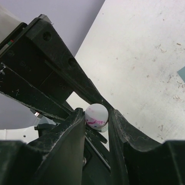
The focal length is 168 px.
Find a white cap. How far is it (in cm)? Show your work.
Location: (96, 114)
Opposite edges: (96, 103), (96, 130)
Size in pixels = 130 − 103 = 27 px
True size ≈ 2.2 cm
Depth = focal length × true size ÷ size in pixels = 168 × 2.2 ÷ 27 = 13.7 cm
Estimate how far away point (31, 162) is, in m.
0.040
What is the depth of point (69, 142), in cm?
7.7
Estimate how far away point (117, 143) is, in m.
0.087
